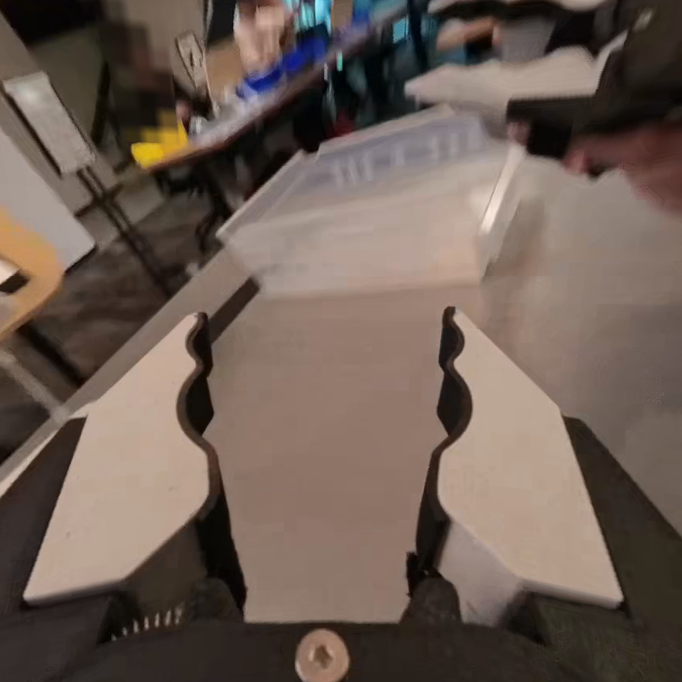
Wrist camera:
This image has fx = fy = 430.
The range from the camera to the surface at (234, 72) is 259.7 centimeters.
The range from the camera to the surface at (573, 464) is 7.9 centimeters.
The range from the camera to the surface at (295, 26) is 338.8 centimeters.
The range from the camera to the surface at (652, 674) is 5.1 centimeters.
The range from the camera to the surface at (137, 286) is 323.4 centimeters.
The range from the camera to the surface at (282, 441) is 35.2 centimeters.
